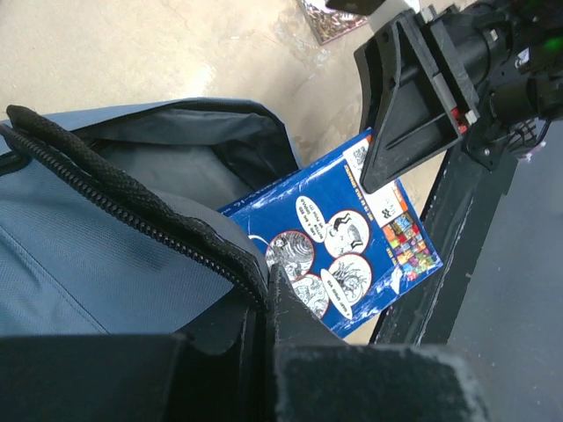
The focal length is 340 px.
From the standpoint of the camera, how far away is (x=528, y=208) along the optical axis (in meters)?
0.551

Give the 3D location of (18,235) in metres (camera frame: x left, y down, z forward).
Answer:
(0.173, 0.014, 0.219)

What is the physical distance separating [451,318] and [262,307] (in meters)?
0.466

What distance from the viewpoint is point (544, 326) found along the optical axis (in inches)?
21.72

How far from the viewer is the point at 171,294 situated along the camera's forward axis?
7.75 inches

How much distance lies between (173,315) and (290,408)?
0.188 meters

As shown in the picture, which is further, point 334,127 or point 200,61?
point 334,127

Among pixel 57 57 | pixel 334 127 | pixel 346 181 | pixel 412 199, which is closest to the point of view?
pixel 346 181

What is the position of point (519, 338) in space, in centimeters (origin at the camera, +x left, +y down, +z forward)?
(-36.3, 19.5, 52.9)

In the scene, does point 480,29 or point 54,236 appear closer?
point 54,236

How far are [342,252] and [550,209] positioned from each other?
517 millimetres

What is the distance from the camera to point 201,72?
1.194ft

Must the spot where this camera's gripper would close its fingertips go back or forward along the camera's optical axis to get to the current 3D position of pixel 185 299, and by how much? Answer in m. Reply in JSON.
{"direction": "forward", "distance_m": 0.045}

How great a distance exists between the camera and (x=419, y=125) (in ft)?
0.835

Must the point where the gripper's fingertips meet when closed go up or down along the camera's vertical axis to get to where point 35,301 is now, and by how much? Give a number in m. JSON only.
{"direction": "down", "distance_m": 0.039}

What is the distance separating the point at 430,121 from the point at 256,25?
0.248 meters

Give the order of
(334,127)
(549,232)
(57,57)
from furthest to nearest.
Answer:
(549,232), (334,127), (57,57)

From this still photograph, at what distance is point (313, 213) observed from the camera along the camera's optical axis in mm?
246

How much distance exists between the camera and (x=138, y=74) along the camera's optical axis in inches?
13.39

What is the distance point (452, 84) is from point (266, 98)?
0.208 m

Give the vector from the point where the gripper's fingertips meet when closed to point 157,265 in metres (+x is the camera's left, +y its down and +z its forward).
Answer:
(0.066, 0.005, 0.047)

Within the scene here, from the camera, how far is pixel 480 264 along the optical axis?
503 millimetres

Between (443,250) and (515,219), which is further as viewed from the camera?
(515,219)

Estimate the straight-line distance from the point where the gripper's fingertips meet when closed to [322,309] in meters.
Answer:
0.115

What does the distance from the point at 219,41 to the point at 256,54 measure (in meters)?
0.043

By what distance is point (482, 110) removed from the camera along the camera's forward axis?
1.662ft

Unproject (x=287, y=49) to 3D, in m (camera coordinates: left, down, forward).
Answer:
(0.000, -0.194, 0.404)
